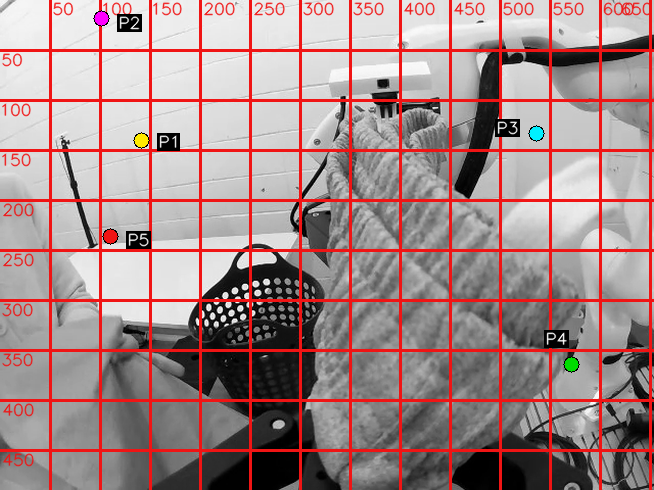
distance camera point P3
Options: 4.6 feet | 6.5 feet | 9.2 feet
4.6 feet
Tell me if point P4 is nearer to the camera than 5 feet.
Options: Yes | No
Yes
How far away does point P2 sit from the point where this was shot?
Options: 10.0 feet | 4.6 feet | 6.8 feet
4.6 feet
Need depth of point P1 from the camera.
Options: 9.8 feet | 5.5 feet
5.5 feet
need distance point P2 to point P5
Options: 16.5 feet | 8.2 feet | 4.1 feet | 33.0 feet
4.1 feet
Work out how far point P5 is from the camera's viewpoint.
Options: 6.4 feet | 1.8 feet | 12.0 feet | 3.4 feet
6.4 feet
